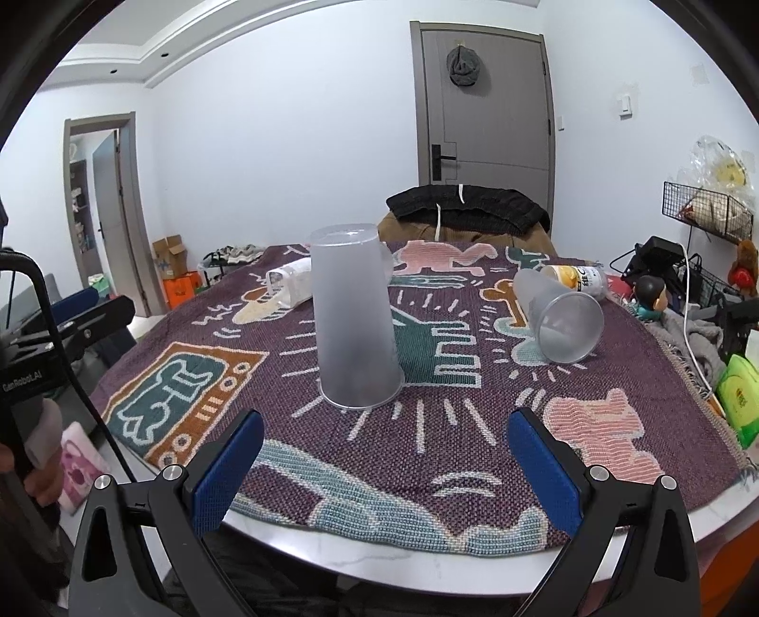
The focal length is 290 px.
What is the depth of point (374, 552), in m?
0.145
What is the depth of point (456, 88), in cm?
132.7
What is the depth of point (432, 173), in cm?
164.2
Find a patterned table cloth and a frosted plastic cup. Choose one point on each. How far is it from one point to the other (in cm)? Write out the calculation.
Patterned table cloth: pixel (420, 472), depth ≈ 19.4 cm
Frosted plastic cup: pixel (359, 369), depth ≈ 24.8 cm
Offset in the image plane ≈ 8.5 cm
Depth offset = 24.8 - 19.4 = 5.4 cm
Straight-line distance = √(offset in the image plane² + depth offset²) = √(8.5² + 5.4²) = 10.1 cm
